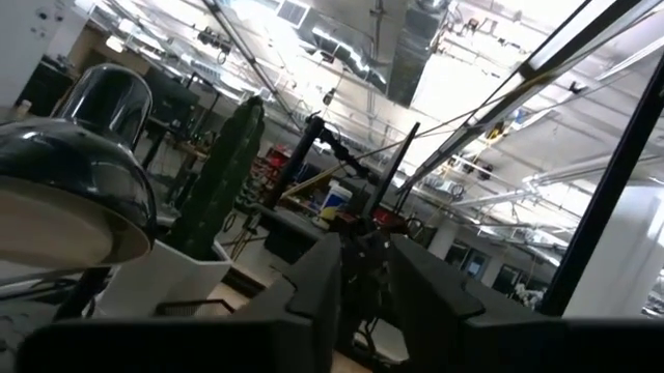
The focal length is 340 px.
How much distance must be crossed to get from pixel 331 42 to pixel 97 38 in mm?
3546

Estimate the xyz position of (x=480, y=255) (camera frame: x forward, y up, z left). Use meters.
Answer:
(4.585, -0.901, -1.999)

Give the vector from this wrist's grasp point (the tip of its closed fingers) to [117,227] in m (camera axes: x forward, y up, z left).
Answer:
(0.116, -0.007, 0.157)

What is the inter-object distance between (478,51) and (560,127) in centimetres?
135.7

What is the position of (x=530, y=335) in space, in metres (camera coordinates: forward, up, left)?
(0.042, -0.018, -0.025)

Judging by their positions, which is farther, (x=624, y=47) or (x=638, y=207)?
(x=638, y=207)

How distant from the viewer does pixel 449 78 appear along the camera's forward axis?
3.582 metres

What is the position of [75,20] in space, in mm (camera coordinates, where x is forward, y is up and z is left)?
(4285, 2190, 3350)

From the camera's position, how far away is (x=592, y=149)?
3.607m

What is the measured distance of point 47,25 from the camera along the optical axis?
401.6 cm

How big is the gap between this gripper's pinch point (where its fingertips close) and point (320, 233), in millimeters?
1162

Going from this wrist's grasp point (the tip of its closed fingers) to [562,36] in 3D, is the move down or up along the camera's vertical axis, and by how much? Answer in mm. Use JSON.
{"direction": "up", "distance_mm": 793}

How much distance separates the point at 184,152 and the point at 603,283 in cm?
469.9

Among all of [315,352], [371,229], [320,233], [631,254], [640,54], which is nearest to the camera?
[315,352]

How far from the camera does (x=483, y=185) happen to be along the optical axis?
4.720 m

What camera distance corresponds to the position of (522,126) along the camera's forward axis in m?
3.728

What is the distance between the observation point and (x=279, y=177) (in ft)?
4.196

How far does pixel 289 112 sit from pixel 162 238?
15.659 feet

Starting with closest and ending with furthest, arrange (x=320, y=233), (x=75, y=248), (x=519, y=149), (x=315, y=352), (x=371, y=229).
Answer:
1. (x=315, y=352)
2. (x=75, y=248)
3. (x=371, y=229)
4. (x=320, y=233)
5. (x=519, y=149)

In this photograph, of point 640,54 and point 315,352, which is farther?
point 640,54

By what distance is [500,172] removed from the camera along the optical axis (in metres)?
4.672

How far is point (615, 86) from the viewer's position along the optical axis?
274.0cm

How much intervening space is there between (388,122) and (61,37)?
14.436 ft

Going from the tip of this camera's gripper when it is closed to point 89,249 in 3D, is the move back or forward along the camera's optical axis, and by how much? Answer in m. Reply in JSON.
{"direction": "forward", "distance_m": 0.109}

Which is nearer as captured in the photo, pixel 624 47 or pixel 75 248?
pixel 75 248

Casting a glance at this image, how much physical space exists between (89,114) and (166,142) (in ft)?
12.881

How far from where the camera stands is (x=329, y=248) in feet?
0.301
